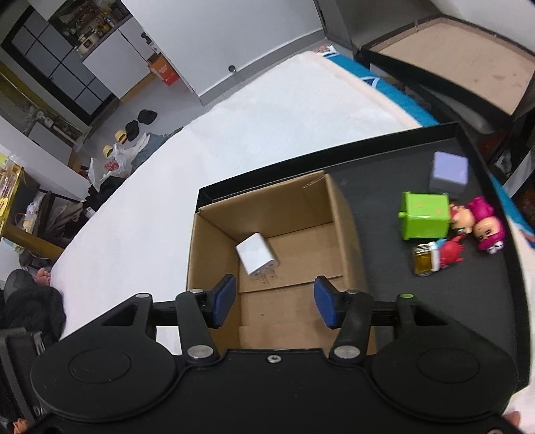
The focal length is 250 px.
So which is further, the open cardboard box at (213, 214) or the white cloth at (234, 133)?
Of the open cardboard box at (213, 214) and the white cloth at (234, 133), the more remote from the camera is the white cloth.
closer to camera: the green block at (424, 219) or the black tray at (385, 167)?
Of the green block at (424, 219) and the black tray at (385, 167), the lower depth value goes to the green block.
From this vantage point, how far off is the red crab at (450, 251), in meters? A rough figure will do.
The estimated depth of the red crab at (450, 251) from the camera is 0.20 m.
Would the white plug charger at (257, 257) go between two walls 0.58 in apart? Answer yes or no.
No.
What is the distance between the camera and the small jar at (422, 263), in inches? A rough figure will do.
From where the picture was taken, the small jar at (422, 263) is about 8 in away.
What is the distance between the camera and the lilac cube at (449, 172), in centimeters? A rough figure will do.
The camera sees the lilac cube at (449, 172) at a depth of 21 cm.
